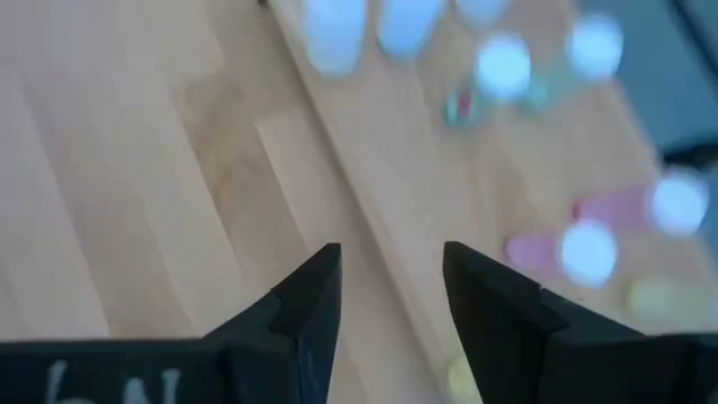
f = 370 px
Sweeping across the picture rightward, which of the whitish cap at (587, 248) or the small whitish medicine bottle at (420, 18) gets touched first? the small whitish medicine bottle
If the small whitish medicine bottle at (420, 18) got shoved toward the whitish cap at (587, 248), would it move to the right from the camera's view? yes
